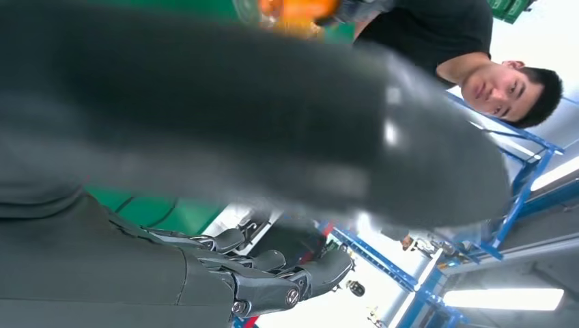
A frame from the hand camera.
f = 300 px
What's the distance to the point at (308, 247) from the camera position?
Maybe 1570 millimetres.
